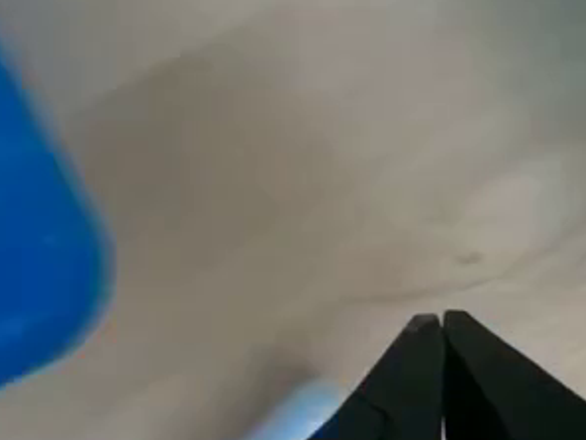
The spot at pixel x=64, y=68 from the spot at pixel x=363, y=4, distance in inches?

2.0 inches

Checking: how far is the spot at pixel x=276, y=20 from the spot at pixel x=272, y=123 in inches?

0.7 inches

Which sits closer to the camera, the spot at pixel x=64, y=68 or the spot at pixel x=476, y=280, in this frame?

the spot at pixel x=64, y=68

Estimate the distance from the camera to the spot at pixel x=46, y=197. I need it in inches.

4.2 inches

Along the viewing direction, how far away is the spot at pixel x=272, y=123 in inches?

4.4 inches

